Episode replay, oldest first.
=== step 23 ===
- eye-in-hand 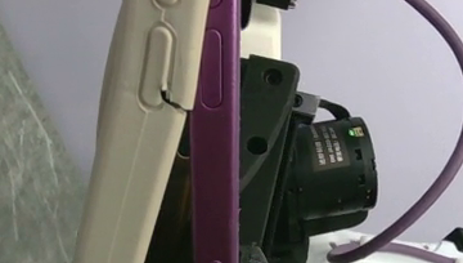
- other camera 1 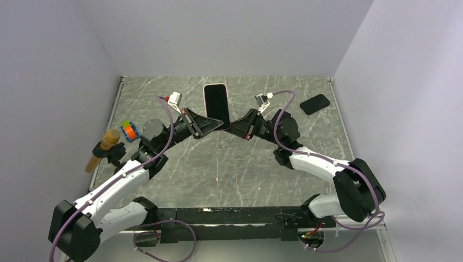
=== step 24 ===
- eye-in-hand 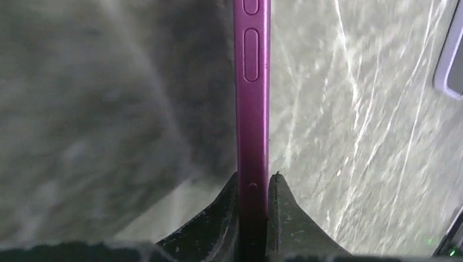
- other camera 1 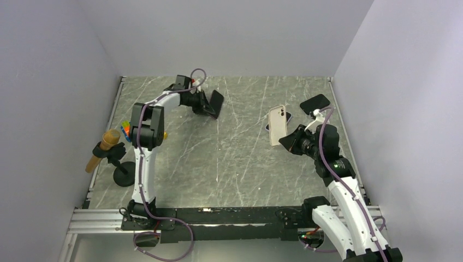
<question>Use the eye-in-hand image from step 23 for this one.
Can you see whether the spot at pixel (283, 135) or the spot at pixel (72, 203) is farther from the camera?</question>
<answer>The spot at pixel (72, 203) is further.</answer>
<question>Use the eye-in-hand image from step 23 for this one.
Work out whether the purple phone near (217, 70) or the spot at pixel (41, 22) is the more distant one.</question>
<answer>It would be the spot at pixel (41, 22).</answer>
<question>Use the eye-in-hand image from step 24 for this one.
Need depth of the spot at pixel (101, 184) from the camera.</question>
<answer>Looks like 13 cm.</answer>
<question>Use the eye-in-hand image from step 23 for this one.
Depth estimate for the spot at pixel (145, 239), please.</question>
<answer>9 cm.</answer>
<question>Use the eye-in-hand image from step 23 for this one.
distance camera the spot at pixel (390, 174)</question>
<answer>The spot at pixel (390, 174) sits about 77 cm away.</answer>
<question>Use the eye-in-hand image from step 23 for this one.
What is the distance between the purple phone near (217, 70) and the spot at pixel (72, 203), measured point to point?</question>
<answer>Best guess: 67 cm.</answer>
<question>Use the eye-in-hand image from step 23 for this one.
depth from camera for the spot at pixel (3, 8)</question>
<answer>I'd estimate 77 cm.</answer>
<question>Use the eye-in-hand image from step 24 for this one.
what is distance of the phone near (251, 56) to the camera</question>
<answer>Roughly 9 cm from the viewpoint.</answer>
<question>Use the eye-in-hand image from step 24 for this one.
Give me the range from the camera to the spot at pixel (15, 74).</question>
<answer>Approximately 10 cm.</answer>
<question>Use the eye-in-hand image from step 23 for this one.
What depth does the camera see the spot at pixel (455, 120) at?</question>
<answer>It's about 75 cm away.</answer>
